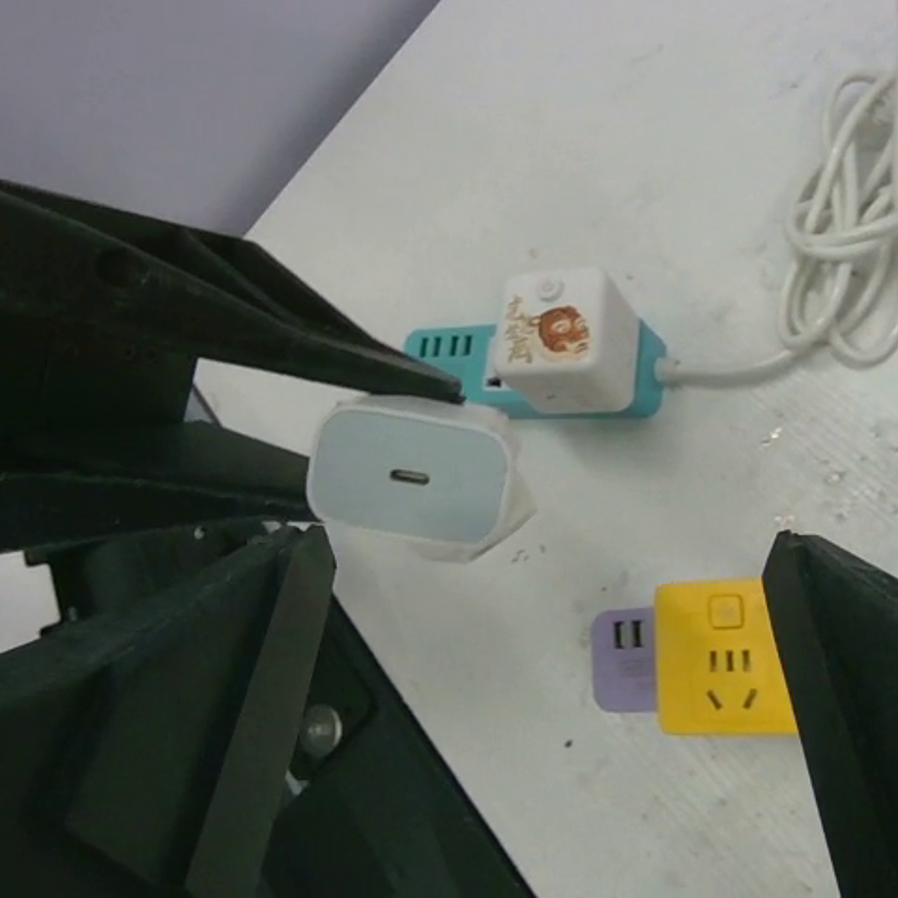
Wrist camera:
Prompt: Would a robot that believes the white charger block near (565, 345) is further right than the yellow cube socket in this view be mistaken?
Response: yes

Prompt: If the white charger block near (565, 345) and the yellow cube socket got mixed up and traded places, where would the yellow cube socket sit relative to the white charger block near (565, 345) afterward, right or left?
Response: left

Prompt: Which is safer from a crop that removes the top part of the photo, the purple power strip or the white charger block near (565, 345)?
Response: the purple power strip

